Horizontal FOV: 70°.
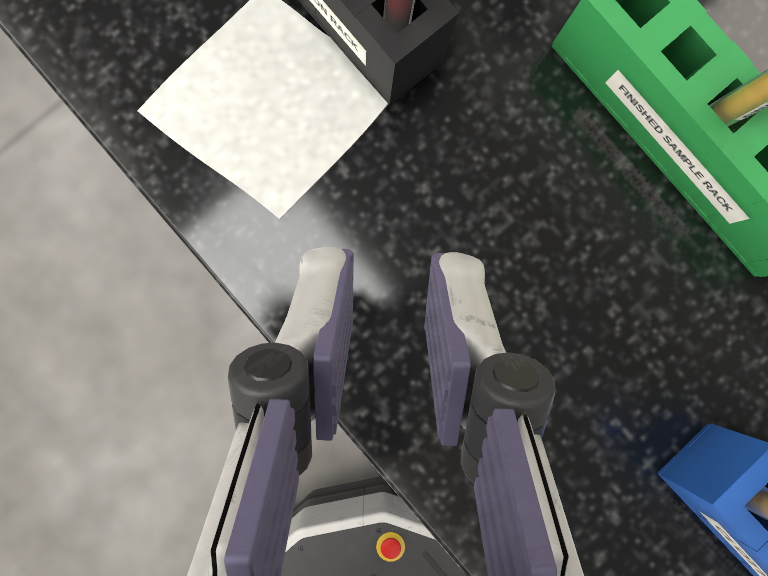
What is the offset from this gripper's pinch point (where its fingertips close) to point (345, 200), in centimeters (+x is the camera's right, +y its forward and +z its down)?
(-2.1, 13.7, -5.2)

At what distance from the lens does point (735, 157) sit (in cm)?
23.2

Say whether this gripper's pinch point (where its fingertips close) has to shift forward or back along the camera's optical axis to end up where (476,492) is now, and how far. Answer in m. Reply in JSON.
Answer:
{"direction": "back", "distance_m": 0.031}

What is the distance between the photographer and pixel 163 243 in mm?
1169

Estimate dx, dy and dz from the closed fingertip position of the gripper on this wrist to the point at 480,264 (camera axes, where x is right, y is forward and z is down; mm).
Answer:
(23, 0, -14)

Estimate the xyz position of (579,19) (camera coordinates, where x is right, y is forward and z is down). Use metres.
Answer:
(0.089, 0.247, -0.122)

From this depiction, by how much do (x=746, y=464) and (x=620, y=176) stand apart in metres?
0.143

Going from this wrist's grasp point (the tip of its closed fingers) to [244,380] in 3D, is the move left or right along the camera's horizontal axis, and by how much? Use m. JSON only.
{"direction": "left", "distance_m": 0.027}

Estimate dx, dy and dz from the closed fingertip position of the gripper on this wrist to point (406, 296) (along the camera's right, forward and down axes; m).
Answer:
(0.010, 0.136, -0.004)

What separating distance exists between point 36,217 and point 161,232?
0.881 feet

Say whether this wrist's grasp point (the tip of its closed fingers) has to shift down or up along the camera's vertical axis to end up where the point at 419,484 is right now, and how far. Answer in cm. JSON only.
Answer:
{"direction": "down", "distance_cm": 8.8}

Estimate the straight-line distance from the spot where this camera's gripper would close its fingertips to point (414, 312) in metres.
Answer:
0.136

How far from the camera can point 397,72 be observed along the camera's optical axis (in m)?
0.240

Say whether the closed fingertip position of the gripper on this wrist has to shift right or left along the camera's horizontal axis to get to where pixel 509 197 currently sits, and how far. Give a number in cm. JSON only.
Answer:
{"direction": "right", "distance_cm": 6.2}

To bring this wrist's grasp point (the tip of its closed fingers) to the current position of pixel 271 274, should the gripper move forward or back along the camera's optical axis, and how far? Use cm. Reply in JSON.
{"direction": "forward", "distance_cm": 13.5}

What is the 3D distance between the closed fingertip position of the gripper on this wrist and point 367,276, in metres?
0.137

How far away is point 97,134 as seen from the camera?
27.3 cm

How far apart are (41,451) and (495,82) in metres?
1.249

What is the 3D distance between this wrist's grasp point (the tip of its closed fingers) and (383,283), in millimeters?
136

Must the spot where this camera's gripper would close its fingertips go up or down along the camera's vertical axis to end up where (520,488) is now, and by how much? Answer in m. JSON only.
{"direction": "down", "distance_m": 0.022}
